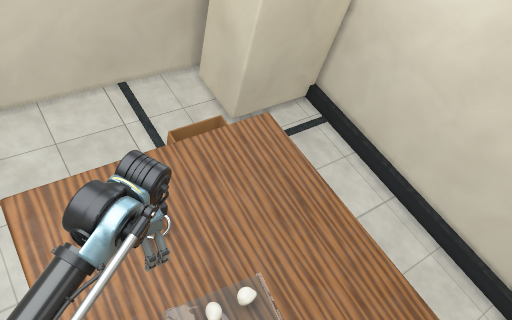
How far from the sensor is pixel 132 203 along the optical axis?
62.5 centimetres

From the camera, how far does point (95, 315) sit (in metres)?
1.150

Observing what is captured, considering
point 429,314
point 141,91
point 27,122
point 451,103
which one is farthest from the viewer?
point 141,91

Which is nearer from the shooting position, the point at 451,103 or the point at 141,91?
the point at 451,103

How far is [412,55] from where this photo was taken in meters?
2.313

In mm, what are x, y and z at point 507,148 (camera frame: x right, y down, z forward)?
(1295, -59, 2040)

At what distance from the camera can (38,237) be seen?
4.106 feet

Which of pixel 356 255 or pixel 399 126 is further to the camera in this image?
pixel 399 126

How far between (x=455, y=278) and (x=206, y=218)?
69.37 inches

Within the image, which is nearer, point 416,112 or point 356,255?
point 356,255

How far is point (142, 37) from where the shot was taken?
101.91 inches

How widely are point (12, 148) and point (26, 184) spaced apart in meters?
0.274

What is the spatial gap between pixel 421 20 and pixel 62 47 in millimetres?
2061

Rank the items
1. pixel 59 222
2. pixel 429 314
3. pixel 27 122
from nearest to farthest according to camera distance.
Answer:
pixel 59 222 → pixel 429 314 → pixel 27 122

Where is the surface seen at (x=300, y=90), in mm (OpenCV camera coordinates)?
(339, -529, 3018)

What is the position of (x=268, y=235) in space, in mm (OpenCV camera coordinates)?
(45, 274, 1440)

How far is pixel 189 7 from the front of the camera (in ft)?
8.594

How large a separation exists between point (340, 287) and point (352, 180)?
1.403 m

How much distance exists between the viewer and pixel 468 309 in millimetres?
2282

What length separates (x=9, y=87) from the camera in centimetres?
232.7

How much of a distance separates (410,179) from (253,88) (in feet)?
3.945

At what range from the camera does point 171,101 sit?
2776mm

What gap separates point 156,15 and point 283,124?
1.124 m
